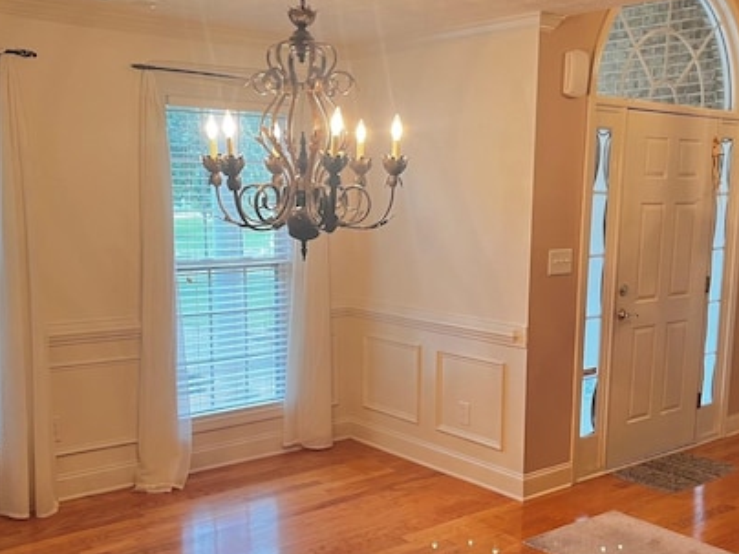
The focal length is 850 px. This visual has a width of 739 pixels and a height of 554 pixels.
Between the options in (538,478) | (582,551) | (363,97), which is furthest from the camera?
(363,97)

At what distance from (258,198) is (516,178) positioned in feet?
5.83

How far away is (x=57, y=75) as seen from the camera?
4193 mm

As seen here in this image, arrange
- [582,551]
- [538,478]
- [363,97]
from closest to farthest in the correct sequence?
[582,551] → [538,478] → [363,97]

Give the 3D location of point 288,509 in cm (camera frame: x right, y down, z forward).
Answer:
(-41, 116, 420)

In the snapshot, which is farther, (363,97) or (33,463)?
(363,97)

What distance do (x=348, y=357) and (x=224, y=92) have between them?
5.85 feet

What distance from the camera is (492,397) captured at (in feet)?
14.5

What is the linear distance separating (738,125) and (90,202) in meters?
3.76

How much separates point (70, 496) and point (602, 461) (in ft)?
9.40

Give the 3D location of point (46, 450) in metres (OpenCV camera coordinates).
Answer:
(-1.56, 0.84, 4.13)

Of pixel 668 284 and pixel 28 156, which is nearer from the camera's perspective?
pixel 28 156

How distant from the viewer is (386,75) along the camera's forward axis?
5012mm

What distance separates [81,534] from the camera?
3894 mm

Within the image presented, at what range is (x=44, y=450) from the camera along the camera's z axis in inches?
162

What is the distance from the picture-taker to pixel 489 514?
4102 millimetres

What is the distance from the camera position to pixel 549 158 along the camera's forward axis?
419 centimetres

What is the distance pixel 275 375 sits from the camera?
5.11 m

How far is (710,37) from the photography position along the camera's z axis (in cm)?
505

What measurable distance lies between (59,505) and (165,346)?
3.11 feet

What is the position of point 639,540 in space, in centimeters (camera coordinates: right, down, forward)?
(123, 120, 375)

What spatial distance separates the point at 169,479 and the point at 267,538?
89cm

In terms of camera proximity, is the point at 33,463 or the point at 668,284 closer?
the point at 33,463
